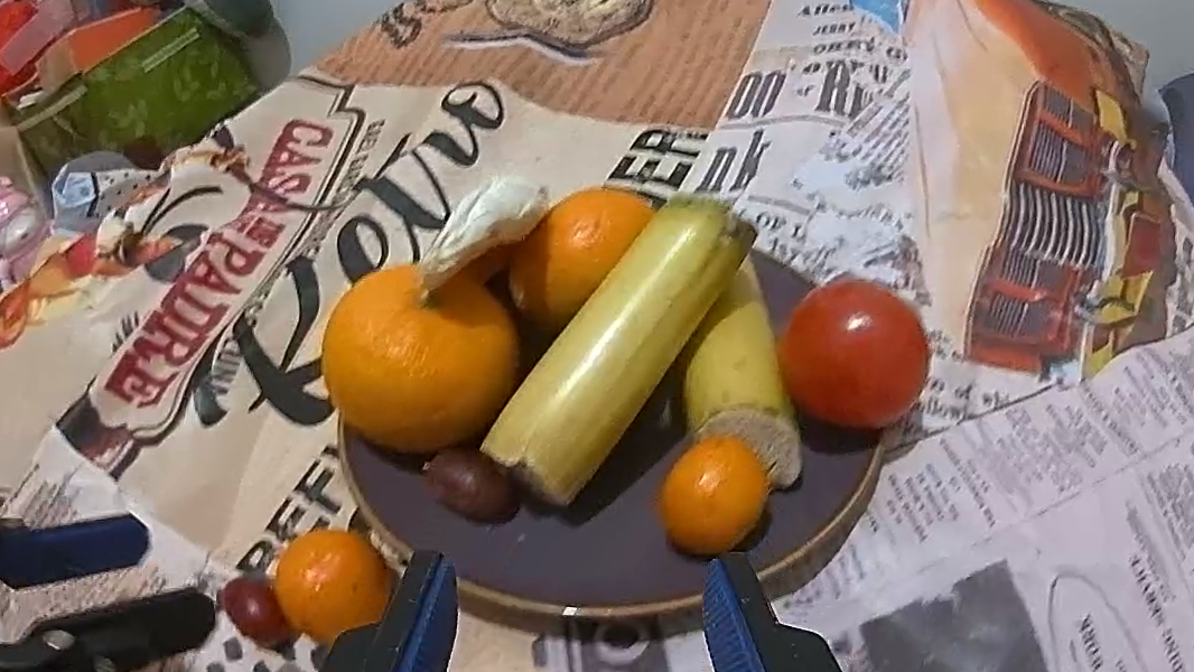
[request] Would a 0.02m slot accommodate the smaller orange at (716, 490) widthwise? (yes/no)
[reply] No.
[request] please estimate depth for the plate
Measure in m.
[reply] 0.204
[request] So how far is the plate at (591, 560) from the tomato at (852, 347) in m?
[reply] 0.101
[request] Please determine how far apart the smaller orange at (716, 490) and the newspaper-print cloth at (1101, 534) are. Measure in m.
[reply] 0.138
